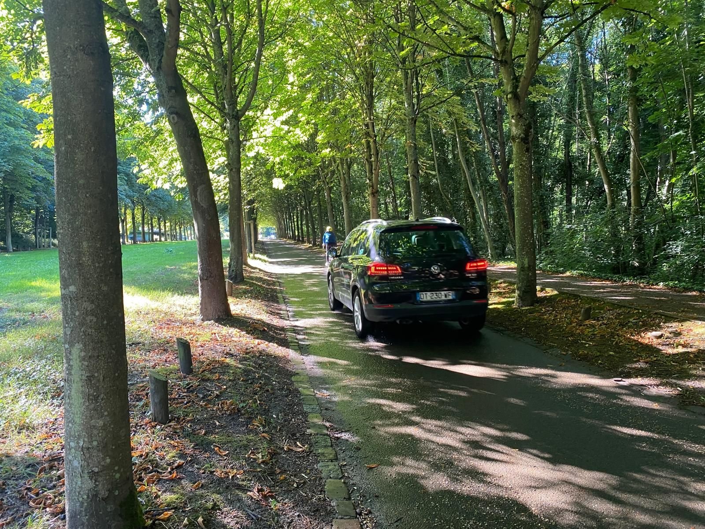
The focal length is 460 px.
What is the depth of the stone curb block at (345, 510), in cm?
315.8
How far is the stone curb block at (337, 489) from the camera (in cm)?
339.1
